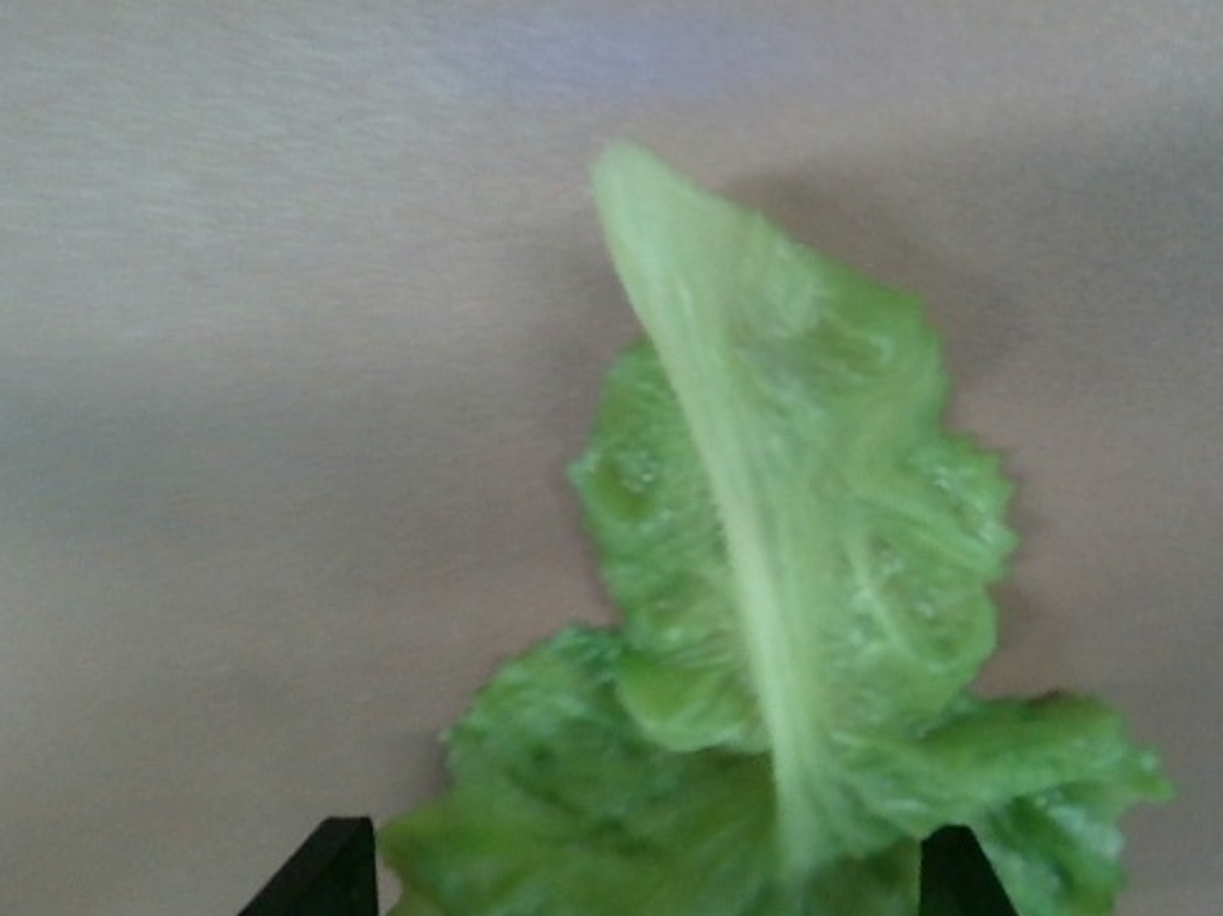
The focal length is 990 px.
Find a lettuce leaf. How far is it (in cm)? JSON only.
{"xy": [660, 866], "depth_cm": 14.2}
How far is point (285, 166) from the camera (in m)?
0.13
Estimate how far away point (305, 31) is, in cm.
12.7
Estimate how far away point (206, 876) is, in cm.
17.0
